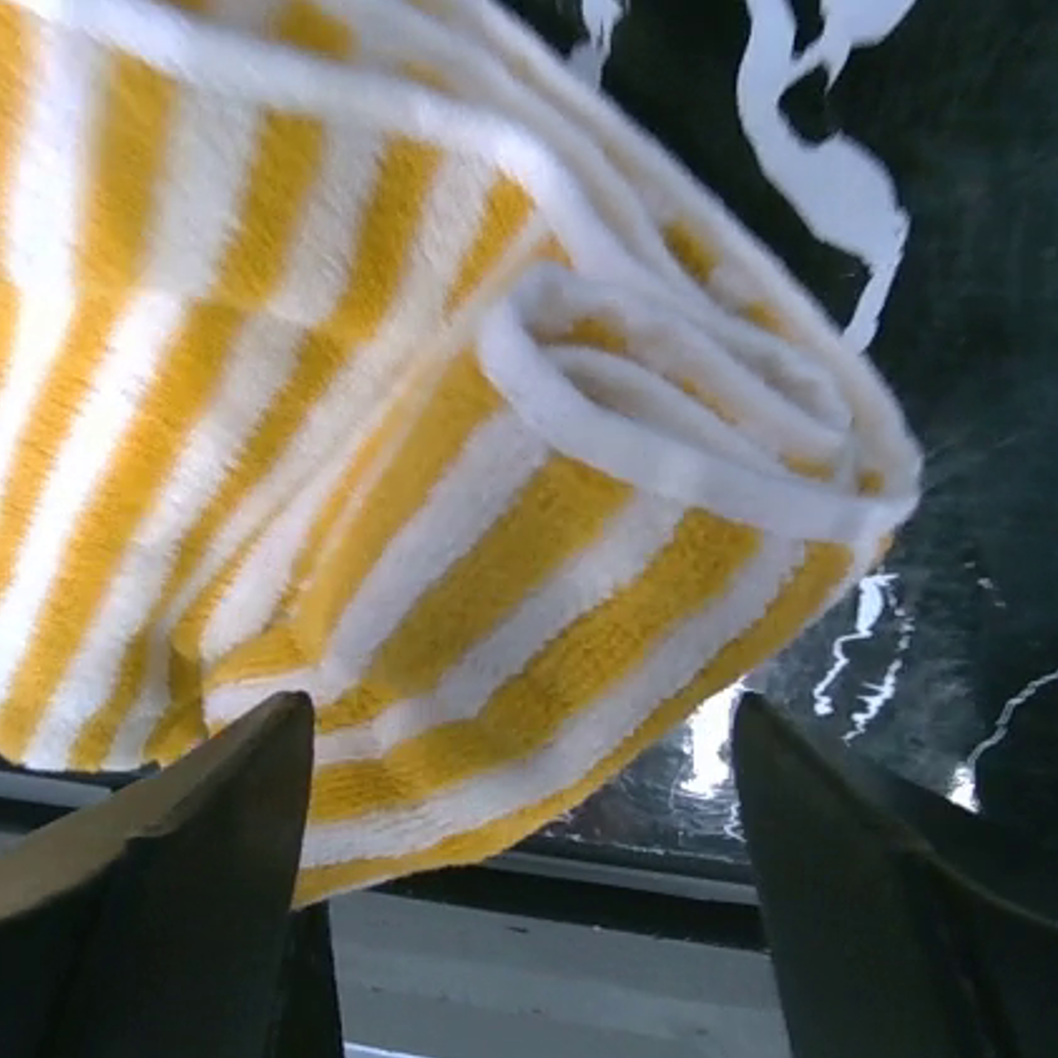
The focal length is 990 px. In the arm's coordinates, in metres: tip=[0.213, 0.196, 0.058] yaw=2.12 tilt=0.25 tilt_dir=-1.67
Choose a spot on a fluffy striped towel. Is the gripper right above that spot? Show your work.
Fluffy striped towel: at (217, 340)
Where the gripper would land: (521, 717)
Error right in the image ≈ -0.046 m
Error up in the image ≈ 0.050 m
Image right, in the arm's axes = (cos(yaw), sin(yaw)) = (cos(2.12), sin(2.12)) = (-0.522, 0.853)
Image up, in the arm's axes = (-sin(yaw), cos(yaw)) = (-0.853, -0.522)
Move = error right × image right + error up × image up = -0.046 × (-0.522, 0.853) + 0.050 × (-0.853, -0.522) = (-0.019, -0.065) m
Target = tip + move = (0.213, 0.196) + (-0.019, -0.065) = (0.194, 0.131) m
Distance to move = √((-0.019)² + (-0.065)²) = 0.068 m
Lined up (within 0.02 m)? 0.068 ≥ 0.02, so no
